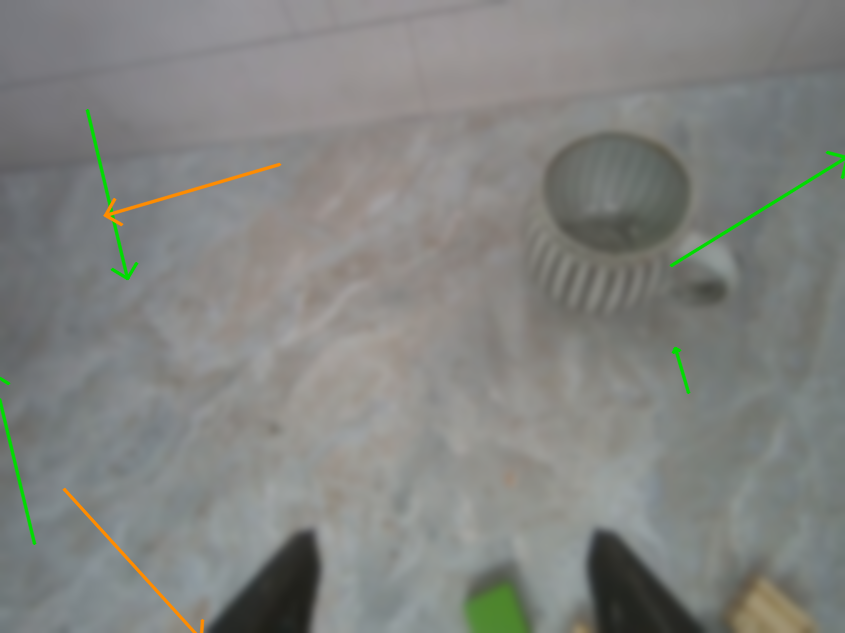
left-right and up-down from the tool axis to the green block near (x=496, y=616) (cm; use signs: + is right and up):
[2.8, -14.6]
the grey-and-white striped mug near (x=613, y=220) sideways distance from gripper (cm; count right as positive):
11.9
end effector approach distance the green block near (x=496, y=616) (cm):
6.8
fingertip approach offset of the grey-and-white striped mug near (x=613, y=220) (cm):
21.9
